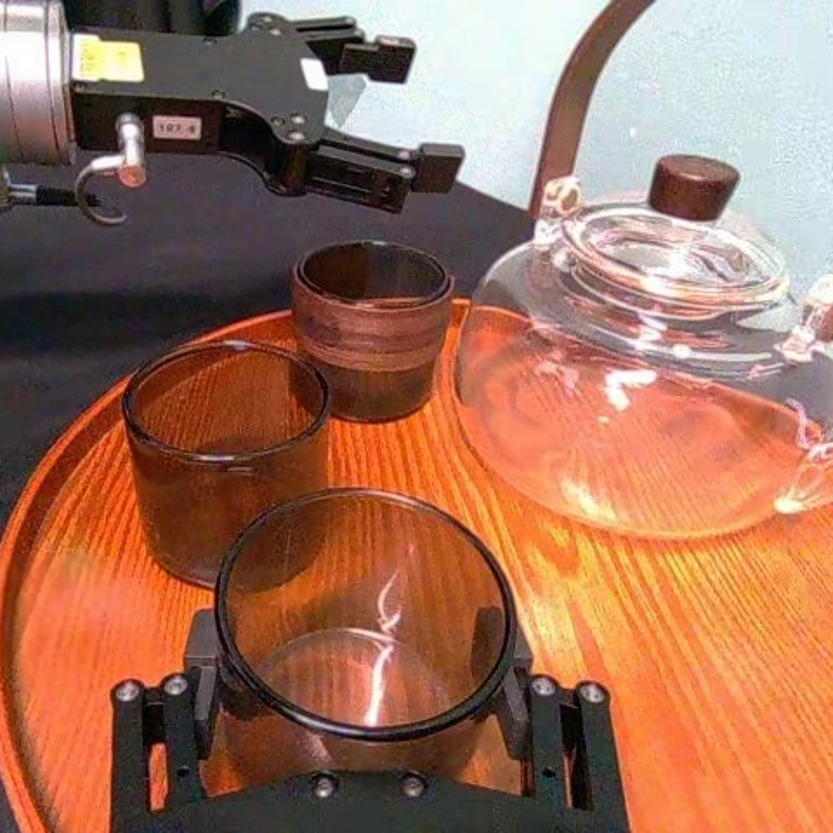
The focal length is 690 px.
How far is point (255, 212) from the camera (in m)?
0.523
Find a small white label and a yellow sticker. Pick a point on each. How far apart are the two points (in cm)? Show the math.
Small white label: pixel (174, 125), depth ~ 26.7 cm
Yellow sticker: pixel (110, 58), depth ~ 26.2 cm
Difference across the image ~ 3.4 cm
Depth difference = 26.7 - 26.2 = 0.5 cm
Distance = sqrt(difference across the image**2 + depth difference**2) = sqrt(3.4**2 + 0.5**2) = 3.4 cm
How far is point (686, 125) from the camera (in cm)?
43.6
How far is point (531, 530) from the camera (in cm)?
25.8
